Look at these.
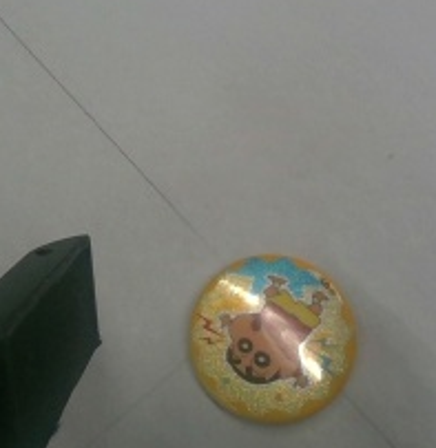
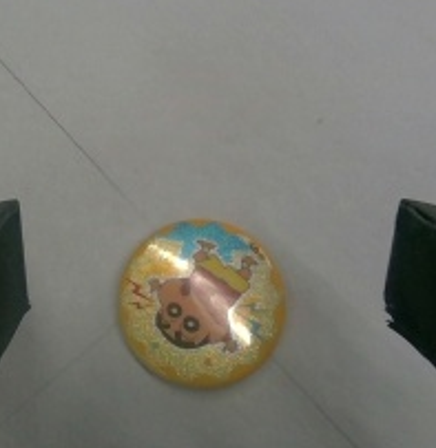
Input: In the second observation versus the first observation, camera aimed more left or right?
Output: right
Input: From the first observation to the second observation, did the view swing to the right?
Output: yes
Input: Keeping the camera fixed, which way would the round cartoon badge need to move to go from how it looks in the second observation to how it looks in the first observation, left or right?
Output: right
